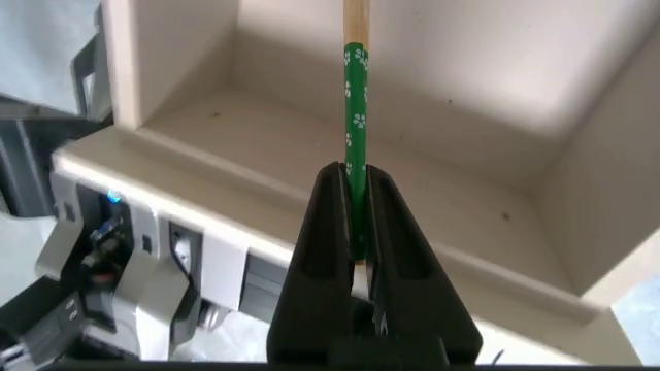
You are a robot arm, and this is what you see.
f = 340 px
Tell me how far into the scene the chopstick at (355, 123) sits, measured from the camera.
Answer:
Around 11.9 centimeters.
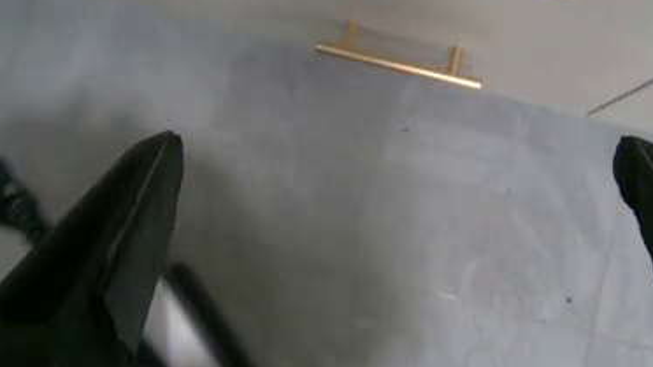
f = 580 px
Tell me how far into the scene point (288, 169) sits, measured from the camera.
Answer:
Around 68.5 centimeters.
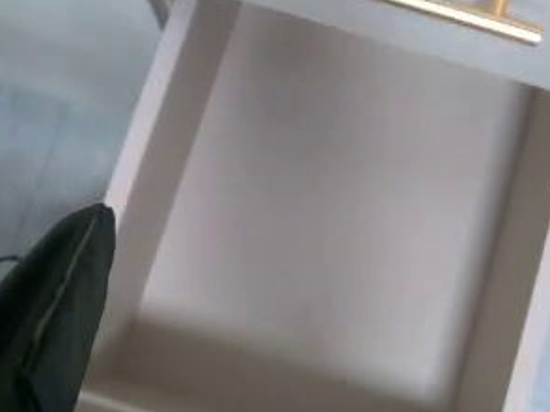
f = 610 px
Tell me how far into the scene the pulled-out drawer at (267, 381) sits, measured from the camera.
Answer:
Around 58.2 centimeters.
